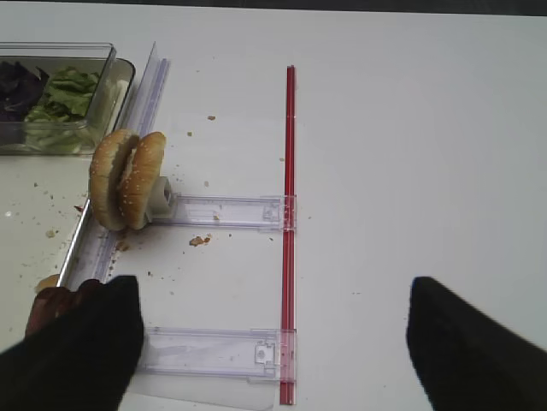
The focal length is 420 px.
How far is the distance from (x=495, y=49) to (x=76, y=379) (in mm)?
647

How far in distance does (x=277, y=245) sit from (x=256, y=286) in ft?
0.14

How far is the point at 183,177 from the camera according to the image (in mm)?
429

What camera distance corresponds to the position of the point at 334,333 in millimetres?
337

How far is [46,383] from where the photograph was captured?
7.3 centimetres

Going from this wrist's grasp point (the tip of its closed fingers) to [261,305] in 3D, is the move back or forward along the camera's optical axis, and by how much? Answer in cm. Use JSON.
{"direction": "forward", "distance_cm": 23.1}

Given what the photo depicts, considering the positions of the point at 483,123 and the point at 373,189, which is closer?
the point at 373,189

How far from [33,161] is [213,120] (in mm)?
193

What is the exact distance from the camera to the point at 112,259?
0.37 meters

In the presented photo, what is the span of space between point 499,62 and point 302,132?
0.993ft

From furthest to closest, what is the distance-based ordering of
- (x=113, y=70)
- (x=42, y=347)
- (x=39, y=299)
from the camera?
(x=113, y=70) → (x=39, y=299) → (x=42, y=347)

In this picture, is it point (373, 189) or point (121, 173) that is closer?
point (121, 173)

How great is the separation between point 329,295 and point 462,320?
273 mm

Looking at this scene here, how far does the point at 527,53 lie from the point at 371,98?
0.25 metres

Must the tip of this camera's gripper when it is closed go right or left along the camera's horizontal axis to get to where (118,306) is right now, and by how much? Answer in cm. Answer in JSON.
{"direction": "left", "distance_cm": 3.8}

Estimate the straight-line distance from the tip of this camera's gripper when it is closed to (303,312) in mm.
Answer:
237

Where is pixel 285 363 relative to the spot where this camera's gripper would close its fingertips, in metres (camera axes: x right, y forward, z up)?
(0.008, 0.202, -0.098)

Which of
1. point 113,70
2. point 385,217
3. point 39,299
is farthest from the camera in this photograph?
point 113,70

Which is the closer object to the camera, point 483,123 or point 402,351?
point 402,351

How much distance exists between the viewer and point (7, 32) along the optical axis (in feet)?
1.89

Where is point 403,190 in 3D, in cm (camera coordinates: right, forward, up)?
(13.1, 42.7, 0.2)

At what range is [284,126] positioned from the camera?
1.569 ft

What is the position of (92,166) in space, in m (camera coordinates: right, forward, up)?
(-0.143, 0.328, 0.020)

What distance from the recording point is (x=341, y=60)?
1.821ft

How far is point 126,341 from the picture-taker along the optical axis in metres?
0.11

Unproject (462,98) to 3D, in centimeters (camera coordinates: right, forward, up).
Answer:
(22.9, 51.6, 11.5)

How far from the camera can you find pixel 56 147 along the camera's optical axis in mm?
437
